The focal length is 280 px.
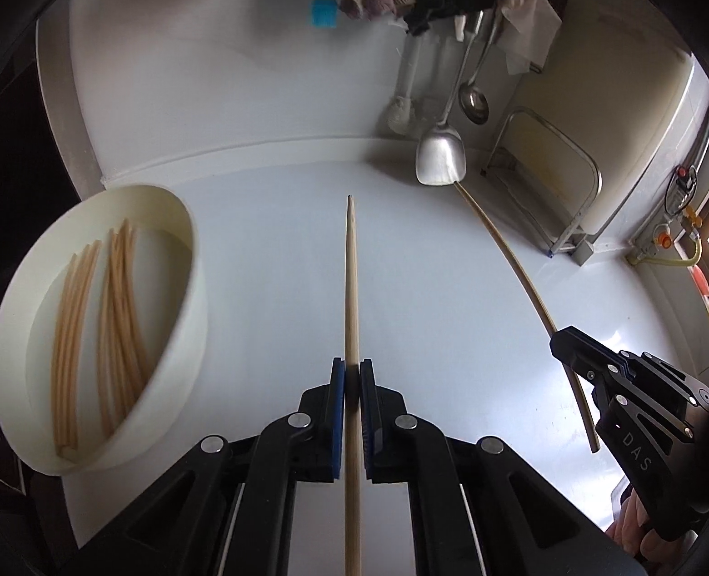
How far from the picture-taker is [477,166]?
467mm

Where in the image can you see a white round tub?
(188,275)

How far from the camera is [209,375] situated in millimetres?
200

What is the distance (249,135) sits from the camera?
13.34 inches

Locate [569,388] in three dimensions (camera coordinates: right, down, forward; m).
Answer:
(0.246, 0.112, 0.234)

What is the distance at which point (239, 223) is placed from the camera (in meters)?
0.30

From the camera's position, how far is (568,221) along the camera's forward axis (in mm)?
366

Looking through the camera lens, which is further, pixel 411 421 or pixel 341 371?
pixel 341 371

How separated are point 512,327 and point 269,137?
40.5 cm

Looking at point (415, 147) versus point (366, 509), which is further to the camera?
point (415, 147)

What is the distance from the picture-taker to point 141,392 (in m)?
0.15

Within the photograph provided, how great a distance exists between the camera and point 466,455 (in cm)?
6.7

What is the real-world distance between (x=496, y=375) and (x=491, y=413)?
0.127ft

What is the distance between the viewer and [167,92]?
0.774ft

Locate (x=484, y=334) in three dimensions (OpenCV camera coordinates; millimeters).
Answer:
(132, 46, 260)

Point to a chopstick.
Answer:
(352, 283)

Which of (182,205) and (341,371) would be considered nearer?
(341,371)

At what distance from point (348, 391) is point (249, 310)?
0.16 m

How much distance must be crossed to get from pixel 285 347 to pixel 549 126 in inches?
18.13
